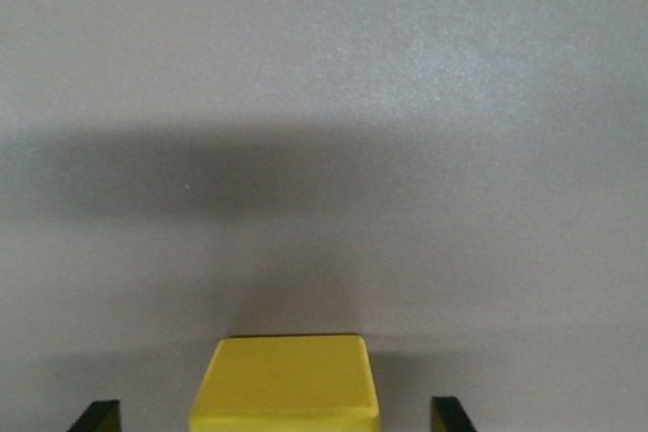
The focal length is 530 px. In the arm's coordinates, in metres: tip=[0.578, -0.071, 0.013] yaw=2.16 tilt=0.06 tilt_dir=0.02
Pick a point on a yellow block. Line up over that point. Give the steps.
Yellow block: at (285, 412)
Where the gripper would land: (276, 409)
Offset right in the image ≈ 0.006 m
Offset up in the image ≈ 0.012 m
Image right, in the arm's axes = (cos(yaw), sin(yaw)) = (cos(2.16), sin(2.16)) = (-0.556, 0.831)
Image up, in the arm's axes = (-sin(yaw), cos(yaw)) = (-0.831, -0.556)
Move = offset right × image right + offset up × image up = 0.006 × (-0.556, 0.831) + 0.012 × (-0.831, -0.556) = (-0.013, -0.002) m
Target = tip + move = (0.578, -0.071) + (-0.013, -0.002) = (0.565, -0.073) m
Distance to move = √((-0.013)² + (-0.002)²) = 0.013 m
Lined up before the move (within 0.02 m)? 0.013 < 0.02, so yes
